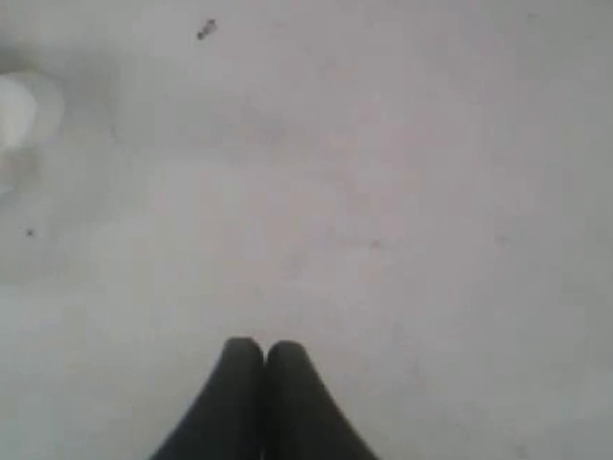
The distance between the camera and the point at (564, 375) comes out to 0.23 metres.
Relative to the camera, the point at (130, 64) sits at a depth of 0.20 metres.
Between the point at (196, 176) and the point at (462, 67), the distance is 0.09 metres.
The camera depth at the point at (126, 457) is 0.23 metres.
Measured from the camera, the point at (476, 292) is 0.22 metres away.
Relative to the camera, the point at (298, 282) sits at a depth of 0.22 metres.
In the real scene, the point at (130, 64) and the point at (476, 292) are separated by 0.13 metres, point to point.
